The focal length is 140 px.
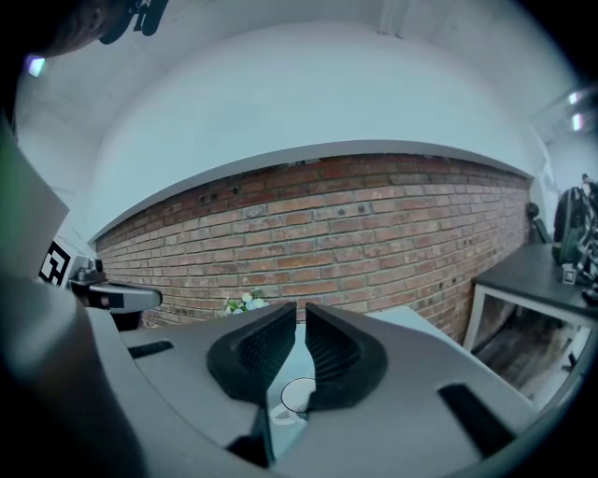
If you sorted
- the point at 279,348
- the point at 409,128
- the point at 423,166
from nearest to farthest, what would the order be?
the point at 279,348 < the point at 409,128 < the point at 423,166

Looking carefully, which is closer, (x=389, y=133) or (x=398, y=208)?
(x=389, y=133)

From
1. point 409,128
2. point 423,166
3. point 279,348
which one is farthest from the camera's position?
point 423,166

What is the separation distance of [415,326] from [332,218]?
20.35 inches

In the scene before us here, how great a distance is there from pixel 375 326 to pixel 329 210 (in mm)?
518

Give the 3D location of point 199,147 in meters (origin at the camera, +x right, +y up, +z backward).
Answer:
(-0.428, 0.380, -0.472)

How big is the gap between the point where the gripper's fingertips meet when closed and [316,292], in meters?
0.48

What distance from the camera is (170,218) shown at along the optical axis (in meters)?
0.63

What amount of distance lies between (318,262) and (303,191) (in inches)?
11.63

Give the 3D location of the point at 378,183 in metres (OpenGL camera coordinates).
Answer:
(0.341, 0.226, -0.534)

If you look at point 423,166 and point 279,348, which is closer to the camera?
point 279,348

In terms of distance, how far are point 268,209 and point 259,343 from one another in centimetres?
55.1

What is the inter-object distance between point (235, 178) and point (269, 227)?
287 mm

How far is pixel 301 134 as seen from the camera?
429mm

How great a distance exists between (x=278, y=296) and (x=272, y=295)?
0.03 meters

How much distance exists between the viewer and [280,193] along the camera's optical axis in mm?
573

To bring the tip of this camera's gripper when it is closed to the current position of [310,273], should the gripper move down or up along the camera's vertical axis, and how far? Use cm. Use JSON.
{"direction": "down", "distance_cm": 9.5}

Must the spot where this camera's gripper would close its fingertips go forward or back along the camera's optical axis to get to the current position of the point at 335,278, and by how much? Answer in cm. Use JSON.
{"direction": "forward", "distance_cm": 43.8}

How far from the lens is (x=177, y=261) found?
621 mm

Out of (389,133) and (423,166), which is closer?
(389,133)

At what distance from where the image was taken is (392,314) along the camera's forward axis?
479 millimetres

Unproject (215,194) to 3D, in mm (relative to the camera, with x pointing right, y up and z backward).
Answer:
(-402, 200, -604)

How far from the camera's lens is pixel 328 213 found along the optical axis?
0.55 metres

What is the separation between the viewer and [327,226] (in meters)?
0.55

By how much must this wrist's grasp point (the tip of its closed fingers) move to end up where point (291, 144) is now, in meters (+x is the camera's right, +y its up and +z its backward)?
(-0.020, 0.369, -0.325)

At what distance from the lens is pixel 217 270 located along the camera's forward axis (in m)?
0.59

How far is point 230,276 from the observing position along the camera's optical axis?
0.59 meters
